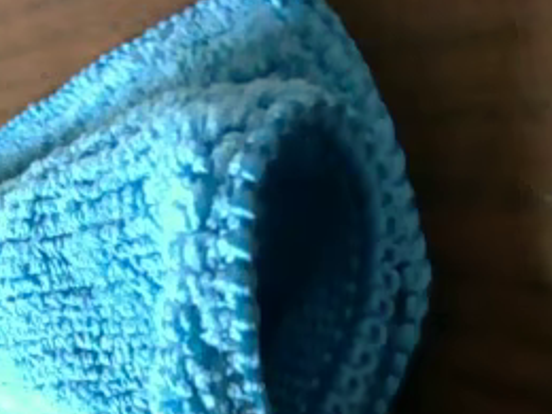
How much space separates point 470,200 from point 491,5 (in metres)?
0.02

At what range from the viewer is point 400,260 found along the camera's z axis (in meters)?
0.08

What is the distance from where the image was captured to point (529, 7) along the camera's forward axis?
2.59 inches

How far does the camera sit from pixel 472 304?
0.241 feet

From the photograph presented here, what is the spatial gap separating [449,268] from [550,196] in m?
0.01

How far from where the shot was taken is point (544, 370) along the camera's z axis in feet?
0.23

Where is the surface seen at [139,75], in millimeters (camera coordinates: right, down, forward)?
(-21, -19, 103)

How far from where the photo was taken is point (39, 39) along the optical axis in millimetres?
129

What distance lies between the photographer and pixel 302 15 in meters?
0.08

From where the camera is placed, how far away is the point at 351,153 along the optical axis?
7.5 centimetres

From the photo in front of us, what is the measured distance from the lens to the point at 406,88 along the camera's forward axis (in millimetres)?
76

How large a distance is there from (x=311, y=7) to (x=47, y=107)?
62 mm

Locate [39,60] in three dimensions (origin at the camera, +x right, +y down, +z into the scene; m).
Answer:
(-0.045, -0.028, 0.130)

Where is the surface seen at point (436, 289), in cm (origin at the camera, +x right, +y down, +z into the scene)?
(1.7, 0.9, 7.6)

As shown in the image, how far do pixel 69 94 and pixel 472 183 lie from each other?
0.07 m

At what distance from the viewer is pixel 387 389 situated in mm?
78
